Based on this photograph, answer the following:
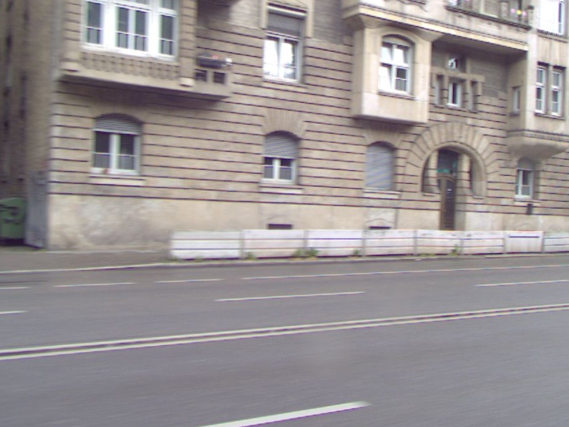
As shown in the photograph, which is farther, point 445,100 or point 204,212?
point 445,100

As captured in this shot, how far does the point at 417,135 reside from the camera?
25105mm

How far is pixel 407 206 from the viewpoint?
81.9ft

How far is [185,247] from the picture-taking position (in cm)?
1749

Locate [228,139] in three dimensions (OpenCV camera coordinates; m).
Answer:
(-1.80, -2.28, 20.96)

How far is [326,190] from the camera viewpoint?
908 inches

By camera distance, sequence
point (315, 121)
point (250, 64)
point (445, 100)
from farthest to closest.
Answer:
point (445, 100)
point (315, 121)
point (250, 64)

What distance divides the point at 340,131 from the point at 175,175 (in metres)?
6.41

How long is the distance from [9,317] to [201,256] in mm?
9368

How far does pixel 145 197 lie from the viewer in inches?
771

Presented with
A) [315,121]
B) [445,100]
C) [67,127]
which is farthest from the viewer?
[445,100]

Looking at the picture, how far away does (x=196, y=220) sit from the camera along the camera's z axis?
20.5 metres

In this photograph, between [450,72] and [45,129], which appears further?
[450,72]

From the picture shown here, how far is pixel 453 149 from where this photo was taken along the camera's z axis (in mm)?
26928

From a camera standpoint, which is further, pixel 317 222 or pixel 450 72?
pixel 450 72

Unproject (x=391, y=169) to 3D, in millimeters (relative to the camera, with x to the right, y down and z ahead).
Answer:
(3979, -1590, 24771)

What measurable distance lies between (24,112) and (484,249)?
16213mm

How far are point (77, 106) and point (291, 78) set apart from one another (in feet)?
23.8

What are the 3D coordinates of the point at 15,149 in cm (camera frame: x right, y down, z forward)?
(-957, -219, 2322)

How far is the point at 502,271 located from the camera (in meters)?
15.3

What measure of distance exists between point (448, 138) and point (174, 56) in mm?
11955

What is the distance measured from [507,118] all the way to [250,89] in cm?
1193

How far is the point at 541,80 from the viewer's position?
27622 millimetres
